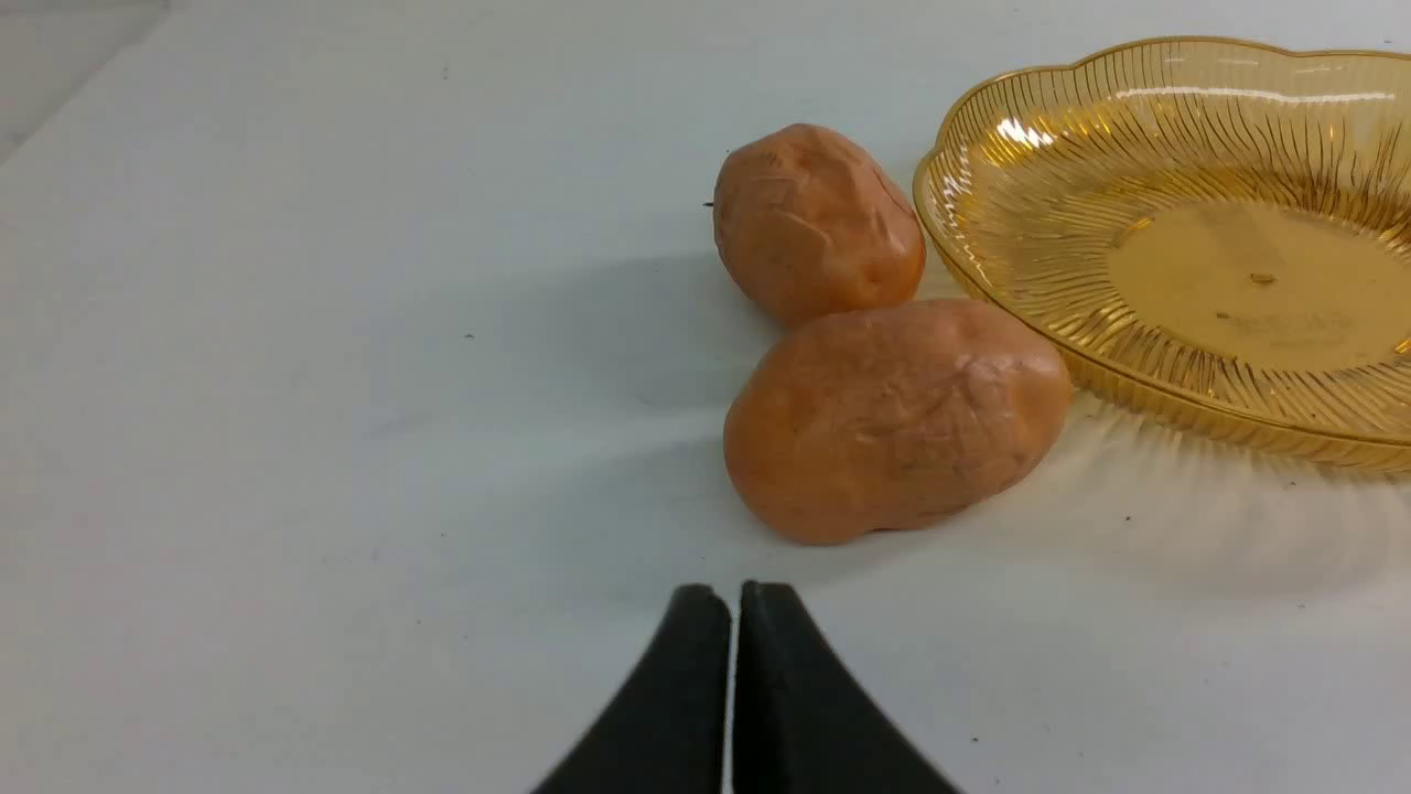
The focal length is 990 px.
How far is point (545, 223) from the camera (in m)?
0.432
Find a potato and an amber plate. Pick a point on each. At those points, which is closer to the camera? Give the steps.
Potato: at (898, 409), depth: about 25.6 cm
Amber plate: at (1163, 183), depth: about 41.4 cm
Compare the depths: 25.6 < 41.4
Closer to the camera: potato
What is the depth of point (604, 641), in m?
0.273
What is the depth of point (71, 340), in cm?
38.8
